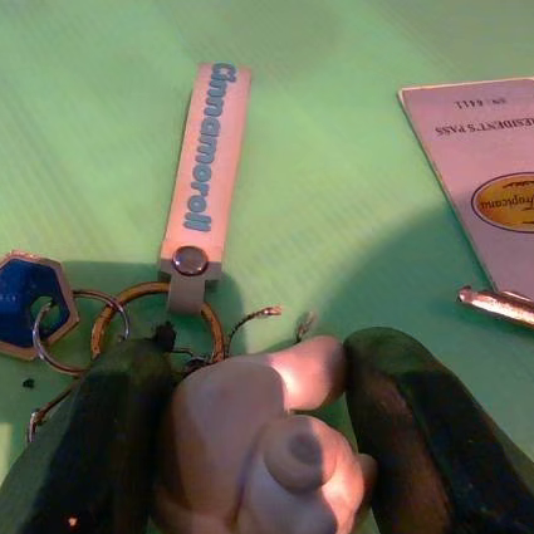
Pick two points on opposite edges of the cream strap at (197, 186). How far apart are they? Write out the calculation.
Real size ~ 1.5 cm
Edge pixels: (176, 183), (232, 192)
Size in pixels = sqrt((232 - 176)**2 + (192 - 183)**2) = 57 px
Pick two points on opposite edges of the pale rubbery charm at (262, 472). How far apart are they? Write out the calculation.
Real size ~ 3.5 cm
Edge pixels: (155, 503), (351, 448)
Size in pixels = sqrt((351 - 155)**2 + (503 - 448)**2) = 204 px
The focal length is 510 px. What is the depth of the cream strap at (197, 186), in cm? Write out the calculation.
Distance from the camera = focal length * real size / size in pixels = 510 * 1.5 / 57 = 13.4 cm
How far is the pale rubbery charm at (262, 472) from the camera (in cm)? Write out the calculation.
Distance from the camera = focal length * real size / size in pixels = 510 * 3.5 / 204 = 8.8 cm
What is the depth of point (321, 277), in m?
0.134
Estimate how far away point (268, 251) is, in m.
0.135
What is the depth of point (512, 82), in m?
0.179
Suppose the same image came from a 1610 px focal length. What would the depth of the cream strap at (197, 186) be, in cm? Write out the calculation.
Distance from the camera = focal length * real size / size in pixels = 1610 * 1.5 / 57 = 42.4 cm
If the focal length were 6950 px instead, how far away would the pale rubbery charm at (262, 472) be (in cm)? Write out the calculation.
Distance from the camera = focal length * real size / size in pixels = 6950 * 3.5 / 204 = 119.2 cm
